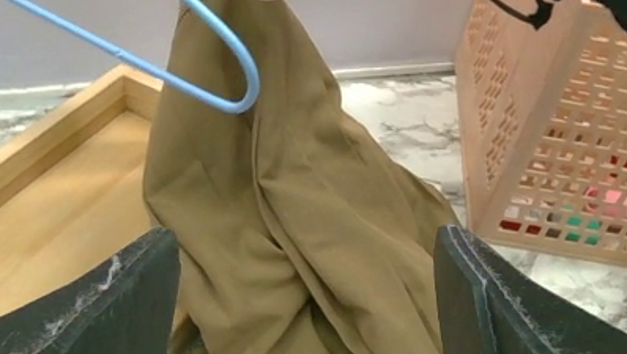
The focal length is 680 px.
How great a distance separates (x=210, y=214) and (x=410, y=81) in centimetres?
44.2

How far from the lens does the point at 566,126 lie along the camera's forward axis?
0.574 meters

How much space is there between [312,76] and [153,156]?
13.1 cm

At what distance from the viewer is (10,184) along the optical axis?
62.6 centimetres

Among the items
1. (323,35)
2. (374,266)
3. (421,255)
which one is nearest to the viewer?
(374,266)

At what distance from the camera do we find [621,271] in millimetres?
680

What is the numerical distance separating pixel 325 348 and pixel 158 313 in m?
0.403

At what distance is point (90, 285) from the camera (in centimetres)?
10.8

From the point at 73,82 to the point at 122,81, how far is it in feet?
0.290

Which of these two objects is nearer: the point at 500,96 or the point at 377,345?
the point at 377,345

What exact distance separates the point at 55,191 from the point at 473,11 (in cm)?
52.4

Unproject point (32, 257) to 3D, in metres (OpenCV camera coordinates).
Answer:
(-0.238, 0.068, 0.590)

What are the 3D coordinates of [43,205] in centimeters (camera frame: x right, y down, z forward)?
(-24.5, 2.5, 63.1)

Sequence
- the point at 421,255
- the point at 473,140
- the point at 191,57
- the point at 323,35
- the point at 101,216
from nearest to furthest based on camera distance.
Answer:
the point at 191,57
the point at 421,255
the point at 101,216
the point at 473,140
the point at 323,35

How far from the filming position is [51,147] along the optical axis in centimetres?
65.8

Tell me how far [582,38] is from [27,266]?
48.6cm

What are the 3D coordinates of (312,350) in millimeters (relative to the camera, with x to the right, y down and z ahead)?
(0, 129, 515)

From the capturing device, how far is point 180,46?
47.2 centimetres

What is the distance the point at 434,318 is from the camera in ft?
1.747

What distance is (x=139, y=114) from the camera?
73.1 cm

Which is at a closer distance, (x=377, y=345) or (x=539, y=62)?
(x=377, y=345)

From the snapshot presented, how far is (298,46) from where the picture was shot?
49.3cm

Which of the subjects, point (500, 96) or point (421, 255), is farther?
point (500, 96)
